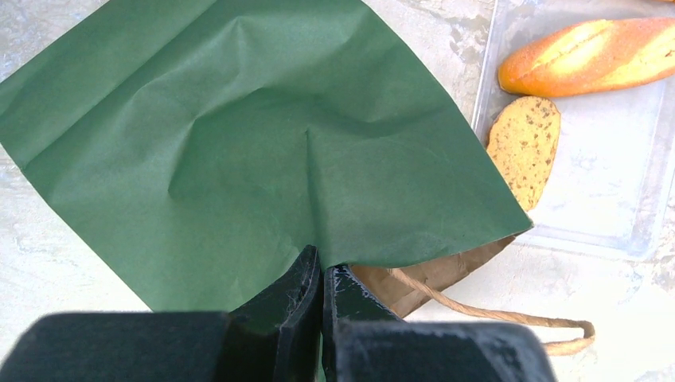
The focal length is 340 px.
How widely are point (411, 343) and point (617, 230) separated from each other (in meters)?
0.479

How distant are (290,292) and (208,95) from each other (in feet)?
0.640

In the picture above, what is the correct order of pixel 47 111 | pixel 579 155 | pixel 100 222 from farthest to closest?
pixel 579 155
pixel 47 111
pixel 100 222

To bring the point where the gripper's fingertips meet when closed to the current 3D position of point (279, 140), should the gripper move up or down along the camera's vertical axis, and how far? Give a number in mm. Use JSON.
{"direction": "up", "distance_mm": 56}

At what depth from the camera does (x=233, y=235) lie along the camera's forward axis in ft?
0.675

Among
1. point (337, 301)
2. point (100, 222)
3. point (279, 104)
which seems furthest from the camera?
point (100, 222)

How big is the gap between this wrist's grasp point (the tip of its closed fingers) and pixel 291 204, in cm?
4.8

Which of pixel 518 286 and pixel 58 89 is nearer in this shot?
pixel 58 89

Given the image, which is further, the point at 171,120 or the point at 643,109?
the point at 643,109

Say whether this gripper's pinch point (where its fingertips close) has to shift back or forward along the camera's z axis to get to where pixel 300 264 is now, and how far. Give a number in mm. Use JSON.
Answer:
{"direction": "back", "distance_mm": 33}

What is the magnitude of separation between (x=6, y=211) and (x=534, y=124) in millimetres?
504

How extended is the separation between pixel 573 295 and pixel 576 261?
0.041 meters

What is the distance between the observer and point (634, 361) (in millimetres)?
414

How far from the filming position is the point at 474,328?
0.033m

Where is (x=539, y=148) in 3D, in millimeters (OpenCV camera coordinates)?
(199, -47, 344)

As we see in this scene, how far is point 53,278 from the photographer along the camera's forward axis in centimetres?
31.7

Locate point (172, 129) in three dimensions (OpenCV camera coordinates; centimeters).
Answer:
(-12.1, -4.7, 24.3)

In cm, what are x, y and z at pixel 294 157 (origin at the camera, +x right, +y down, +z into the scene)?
(-2.7, -2.1, 19.4)

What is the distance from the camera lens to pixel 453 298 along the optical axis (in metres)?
0.374

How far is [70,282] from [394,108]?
0.341 metres

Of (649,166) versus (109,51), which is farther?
(649,166)

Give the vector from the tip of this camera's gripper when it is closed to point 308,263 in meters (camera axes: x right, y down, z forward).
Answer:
(-0.004, 0.000, -0.032)

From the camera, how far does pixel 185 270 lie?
0.710 ft

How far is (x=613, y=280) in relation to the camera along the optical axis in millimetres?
400

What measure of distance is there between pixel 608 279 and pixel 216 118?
0.459 m

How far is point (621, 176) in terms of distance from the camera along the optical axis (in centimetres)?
38.8

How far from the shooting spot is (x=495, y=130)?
336 mm
